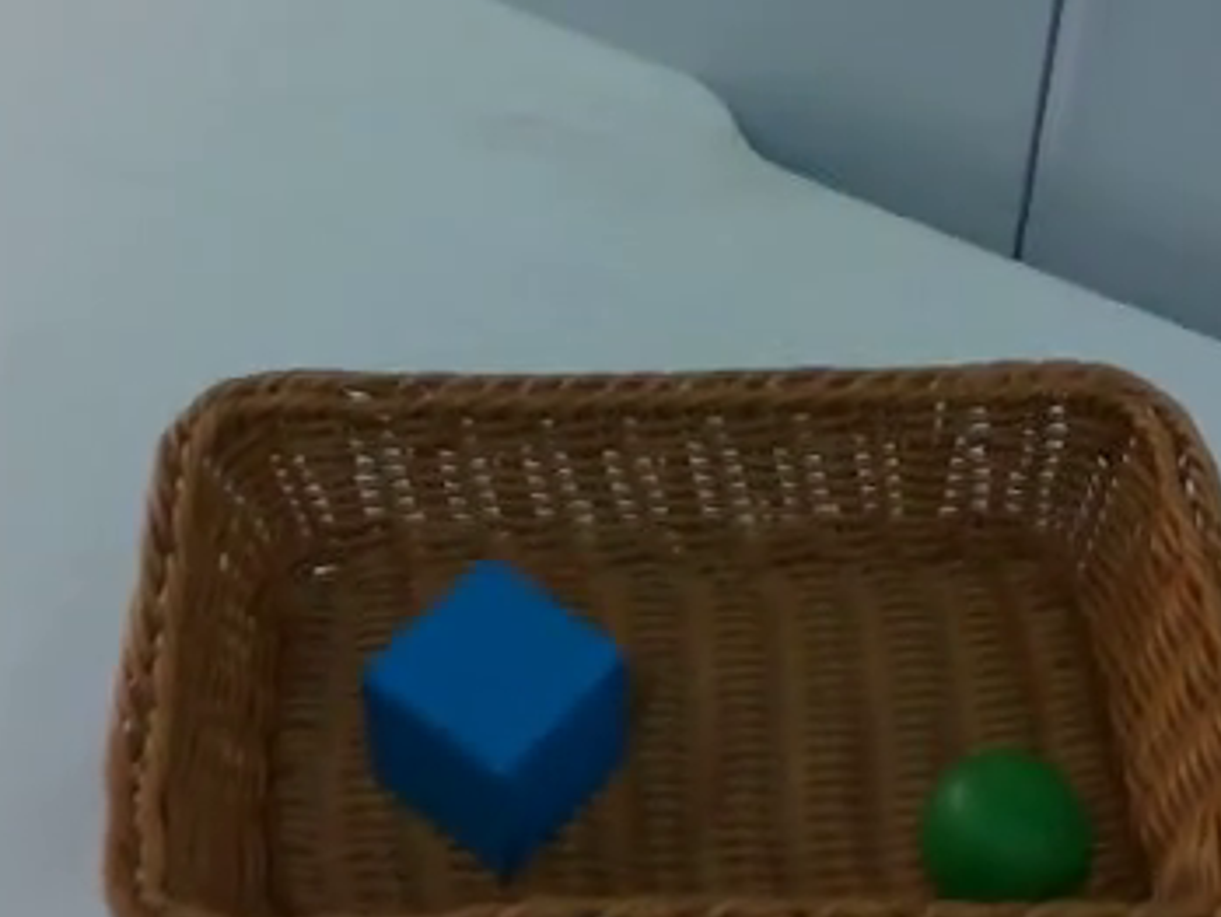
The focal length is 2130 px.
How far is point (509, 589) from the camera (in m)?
0.560
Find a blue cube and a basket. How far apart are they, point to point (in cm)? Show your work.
Blue cube: pixel (498, 708), depth ≈ 53.4 cm
Basket: pixel (173, 652), depth ≈ 55.7 cm
Offset across the image ≈ 8.7 cm
Depth offset = 55.7 − 53.4 = 2.3 cm
Total distance = √(offset across the image² + depth offset²) = √(8.7² + 2.3²) = 9.0 cm
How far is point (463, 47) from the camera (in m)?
0.839
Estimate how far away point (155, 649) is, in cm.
55.8
